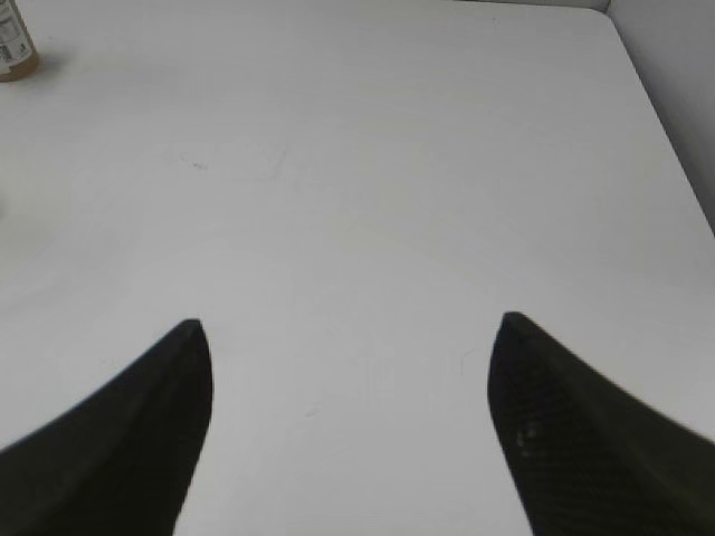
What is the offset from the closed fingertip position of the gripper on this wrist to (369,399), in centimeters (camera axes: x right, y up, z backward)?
(0.7, -6.7, -21.3)

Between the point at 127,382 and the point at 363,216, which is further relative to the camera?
the point at 363,216

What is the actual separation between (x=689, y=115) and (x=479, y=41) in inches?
8.23

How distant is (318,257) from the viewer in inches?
15.56

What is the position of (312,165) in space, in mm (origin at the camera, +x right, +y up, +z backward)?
(-39, 67, -449)

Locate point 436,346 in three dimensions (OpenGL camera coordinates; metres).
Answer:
(0.050, -0.065, -0.357)

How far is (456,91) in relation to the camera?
515 millimetres

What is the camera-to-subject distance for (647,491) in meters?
0.07

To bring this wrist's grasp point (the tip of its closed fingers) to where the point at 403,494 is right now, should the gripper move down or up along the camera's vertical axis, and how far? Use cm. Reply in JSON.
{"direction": "down", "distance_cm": 11.1}

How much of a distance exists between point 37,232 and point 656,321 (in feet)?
1.44

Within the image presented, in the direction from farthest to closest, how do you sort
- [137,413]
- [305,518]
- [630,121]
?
[630,121] > [305,518] > [137,413]

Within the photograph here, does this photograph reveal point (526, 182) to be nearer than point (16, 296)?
No

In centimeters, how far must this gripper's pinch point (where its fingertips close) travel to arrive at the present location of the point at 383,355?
23.5

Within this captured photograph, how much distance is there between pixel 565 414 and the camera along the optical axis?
3.50 inches

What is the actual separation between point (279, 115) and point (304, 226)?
127 mm

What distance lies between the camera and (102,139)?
1.494ft

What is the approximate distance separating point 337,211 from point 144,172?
15.7 centimetres

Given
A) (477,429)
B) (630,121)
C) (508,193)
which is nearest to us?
(477,429)

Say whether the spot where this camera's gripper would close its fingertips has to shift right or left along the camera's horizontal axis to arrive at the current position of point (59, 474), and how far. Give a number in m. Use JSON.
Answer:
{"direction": "left", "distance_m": 0.034}

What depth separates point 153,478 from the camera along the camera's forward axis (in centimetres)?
8.7

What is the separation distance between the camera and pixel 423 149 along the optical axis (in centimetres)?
46.7

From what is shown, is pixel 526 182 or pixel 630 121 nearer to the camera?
pixel 526 182

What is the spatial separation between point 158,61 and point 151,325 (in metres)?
0.28

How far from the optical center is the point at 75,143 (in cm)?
45.1

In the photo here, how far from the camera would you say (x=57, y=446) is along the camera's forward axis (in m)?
0.07

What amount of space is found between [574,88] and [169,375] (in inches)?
20.53

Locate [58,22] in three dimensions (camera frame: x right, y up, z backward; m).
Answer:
(-0.300, 0.223, -0.549)
